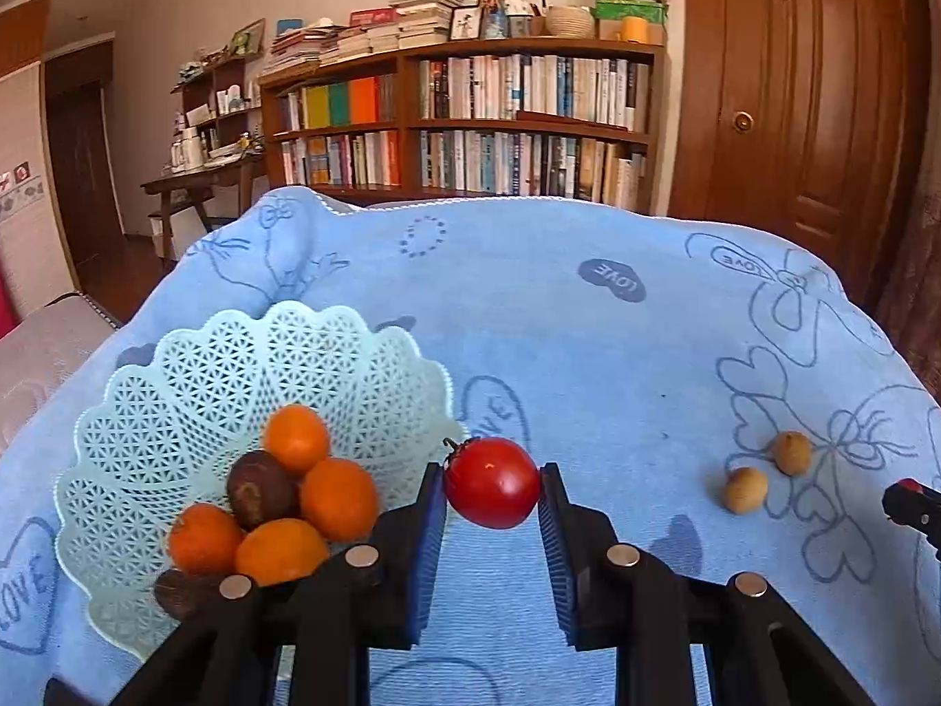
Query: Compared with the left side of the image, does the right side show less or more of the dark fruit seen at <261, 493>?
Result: less
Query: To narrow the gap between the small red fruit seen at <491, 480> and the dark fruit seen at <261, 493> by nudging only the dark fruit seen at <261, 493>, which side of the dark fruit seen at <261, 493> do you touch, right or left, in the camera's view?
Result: left
